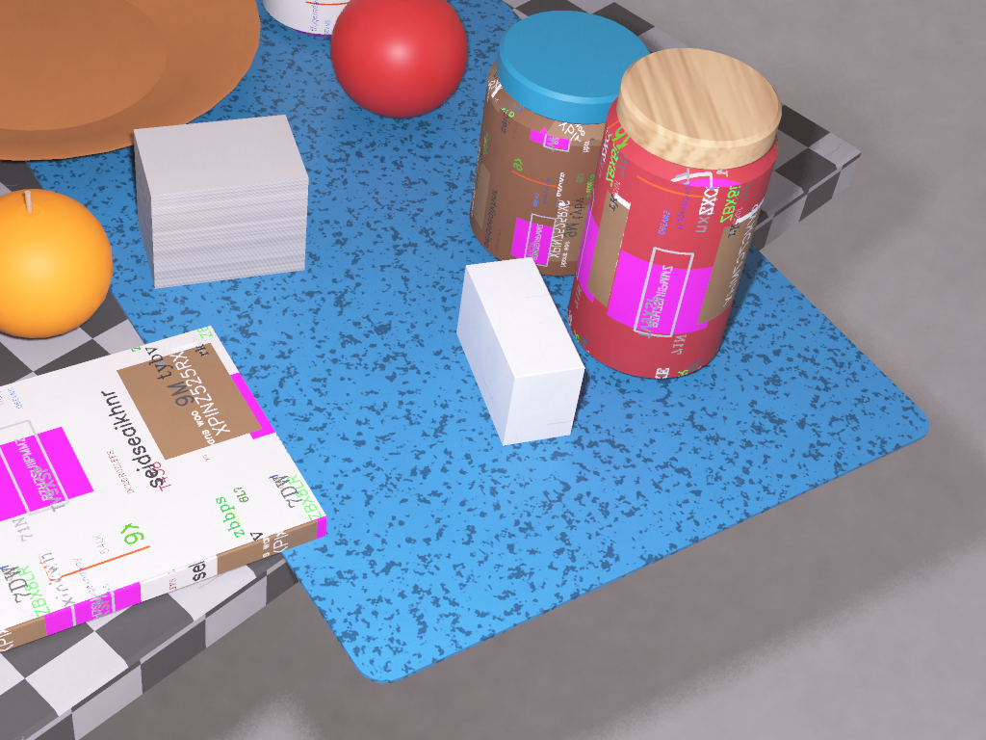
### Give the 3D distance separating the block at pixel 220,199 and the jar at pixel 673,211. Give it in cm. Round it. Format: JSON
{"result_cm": 21}

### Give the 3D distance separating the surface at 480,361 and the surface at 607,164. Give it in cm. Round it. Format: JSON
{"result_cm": 11}

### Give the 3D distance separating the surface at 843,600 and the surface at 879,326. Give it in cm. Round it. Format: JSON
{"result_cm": 43}

